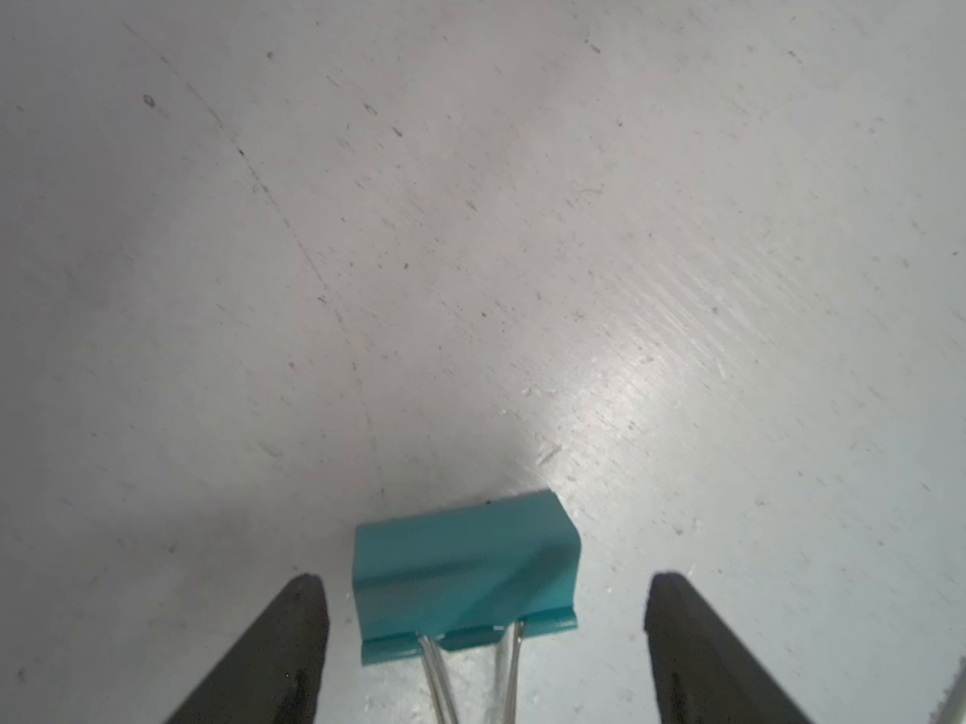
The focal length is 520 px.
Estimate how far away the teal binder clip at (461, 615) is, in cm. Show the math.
Actual size: about 4.5 cm
Opposite edges: (359, 628), (574, 601)
Size in pixels = sqrt((574 - 359)^2 + (628 - 601)^2) = 217 px
Depth = focal length * actual size / size in pixels = 520 * 4.5 / 217 = 10.8 cm
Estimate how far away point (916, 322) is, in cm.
14.9
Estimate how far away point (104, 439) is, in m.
0.114
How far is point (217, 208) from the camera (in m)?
0.119
